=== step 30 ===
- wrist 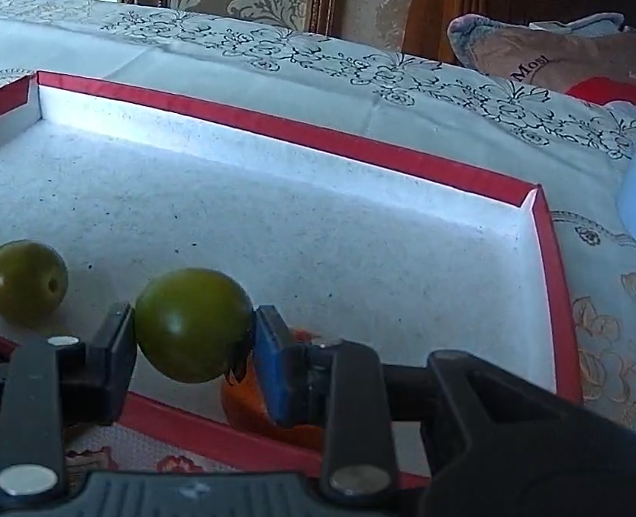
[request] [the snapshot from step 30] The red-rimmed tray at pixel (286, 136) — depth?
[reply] The camera is 313 mm from the red-rimmed tray at pixel (286, 136).
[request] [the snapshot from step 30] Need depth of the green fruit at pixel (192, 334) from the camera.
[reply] It's roughly 132 mm from the lens.
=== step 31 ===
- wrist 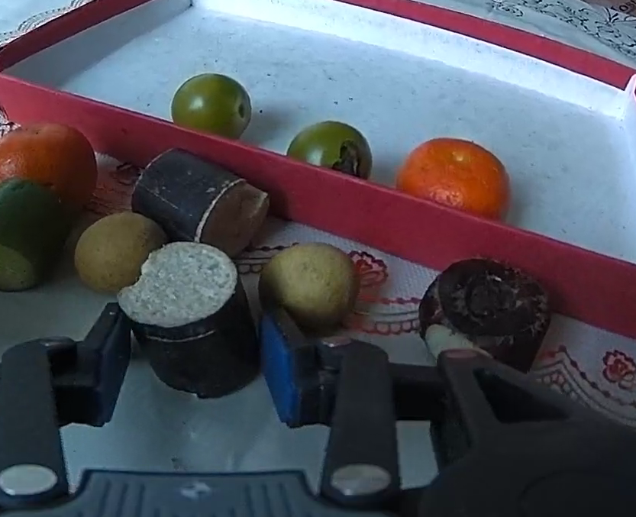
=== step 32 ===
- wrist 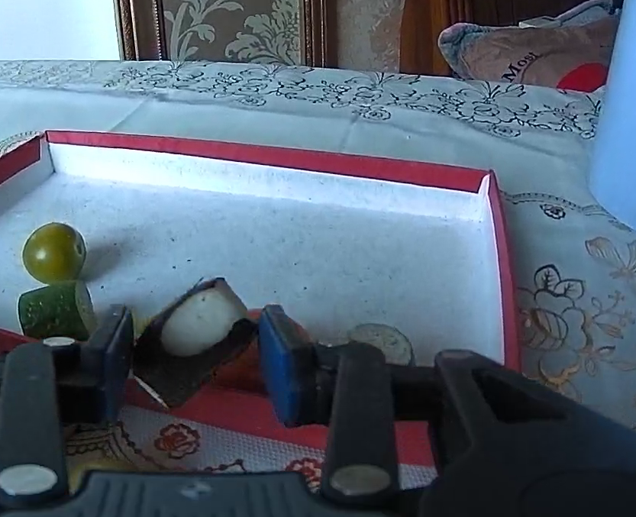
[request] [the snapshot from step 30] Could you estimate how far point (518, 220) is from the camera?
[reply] It's about 308 mm away.
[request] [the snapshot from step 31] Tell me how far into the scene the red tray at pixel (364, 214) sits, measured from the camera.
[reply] The red tray at pixel (364, 214) sits about 201 mm away.
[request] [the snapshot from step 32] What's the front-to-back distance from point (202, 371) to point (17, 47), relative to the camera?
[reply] Around 717 mm deeper.
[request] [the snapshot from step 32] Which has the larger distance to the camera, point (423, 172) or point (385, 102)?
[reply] Farther: point (385, 102)
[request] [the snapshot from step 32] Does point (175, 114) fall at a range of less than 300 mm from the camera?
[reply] no
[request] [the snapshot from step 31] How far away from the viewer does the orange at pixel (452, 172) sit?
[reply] Approximately 202 mm.
